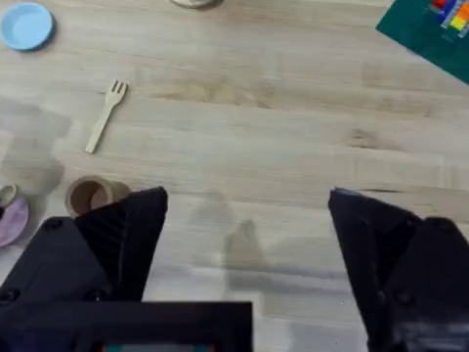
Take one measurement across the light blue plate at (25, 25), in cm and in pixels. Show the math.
Physical size ≈ 8.3 cm
Edges: (0, 27), (55, 27)
Apparent size = 55 − 0 = 55 px
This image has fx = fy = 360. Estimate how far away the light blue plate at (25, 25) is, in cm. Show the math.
Distance from the camera = focal length × physical size / apparent size = 360 × 8.3 / 55 = 54.3 cm
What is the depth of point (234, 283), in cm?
45.7
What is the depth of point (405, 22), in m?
0.532
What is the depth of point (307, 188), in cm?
48.2
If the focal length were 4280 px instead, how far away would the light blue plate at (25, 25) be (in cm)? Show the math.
Distance from the camera = focal length × physical size / apparent size = 4280 × 8.3 / 55 = 645.9 cm
